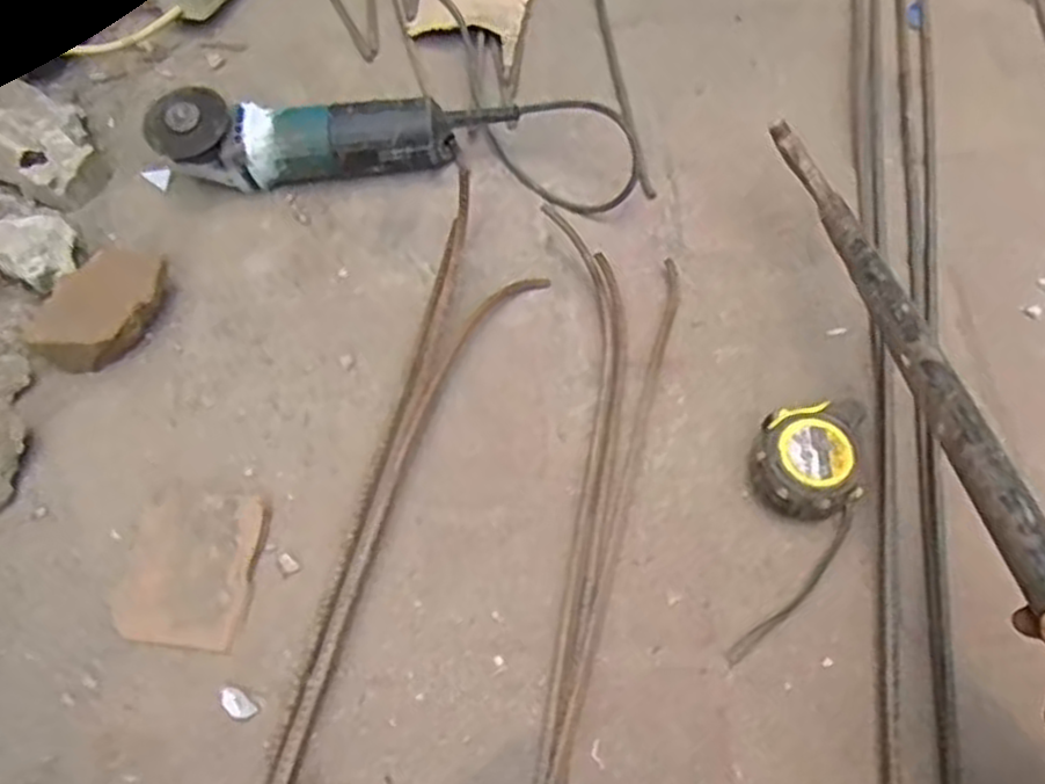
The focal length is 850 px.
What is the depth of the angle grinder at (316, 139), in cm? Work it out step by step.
Endpoints: (144, 135), (454, 151)
Real span ≈ 28.1 cm
Span in the image = √((454 − 144)² + (151 − 135)²) = 310 px
Distance = focal length × real span / span in the image = 850 × 28.1 / 310 = 77.0 cm
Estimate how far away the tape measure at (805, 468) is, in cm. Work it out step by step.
Endpoints: (806, 405), (805, 521)
Real span ≈ 8.2 cm
Span in the image = √((806 − 805)² + (521 − 405)²) = 116 px
Distance = focal length × real span / span in the image = 850 × 8.2 / 116 = 60.1 cm
